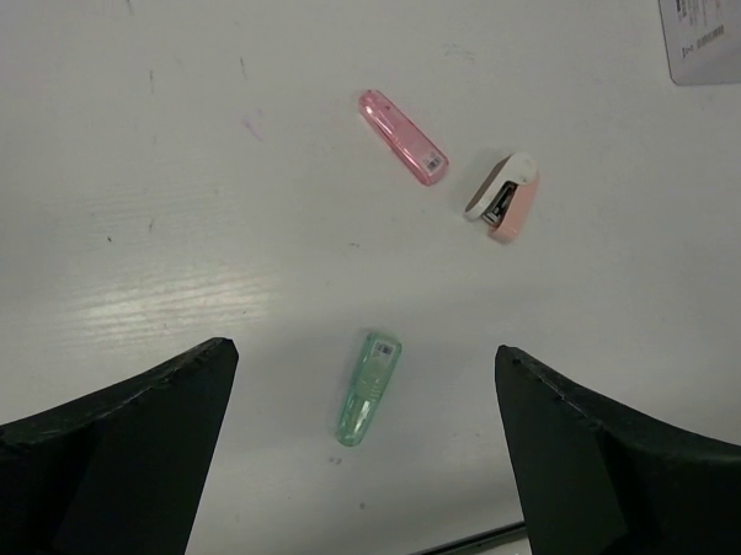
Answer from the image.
What is the remaining forward travel for the fingers to reach the box located at <719, 39> in centimetres?
Answer:
about 33.1 cm
The box located at <719, 39> right of the gripper?
Answer:
yes
